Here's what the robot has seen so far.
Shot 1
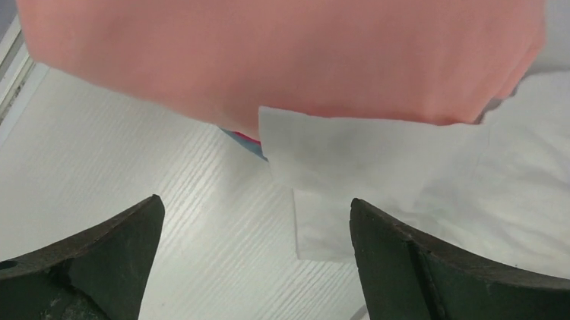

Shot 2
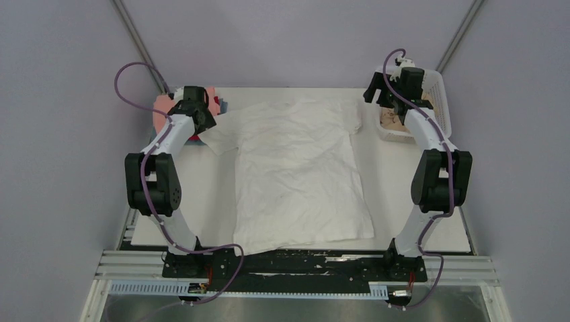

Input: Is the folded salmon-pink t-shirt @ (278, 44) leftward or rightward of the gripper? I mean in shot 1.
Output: right
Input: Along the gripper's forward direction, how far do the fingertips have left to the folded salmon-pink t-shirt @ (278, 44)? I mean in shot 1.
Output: ~6.3 cm
